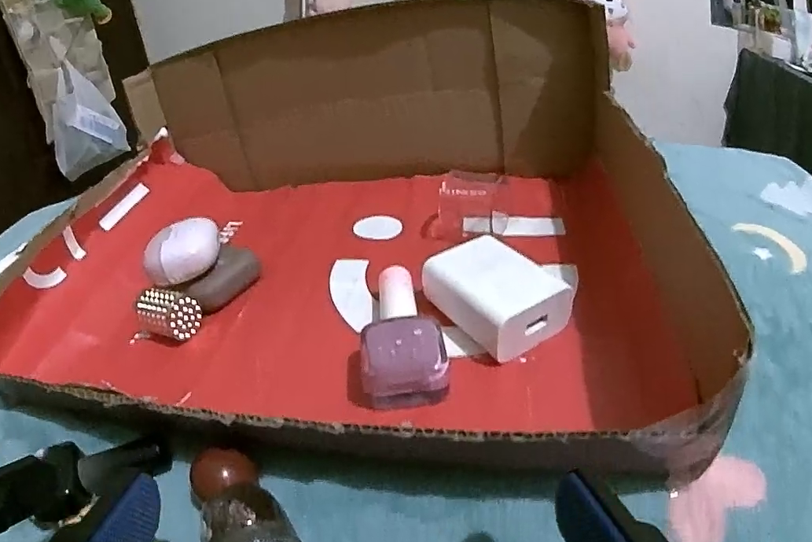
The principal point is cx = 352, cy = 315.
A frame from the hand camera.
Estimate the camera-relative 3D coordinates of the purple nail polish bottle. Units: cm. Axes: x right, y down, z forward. [1.8, 1.2, 18.4]
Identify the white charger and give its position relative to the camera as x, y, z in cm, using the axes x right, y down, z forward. [6.3, -1.2, 19.2]
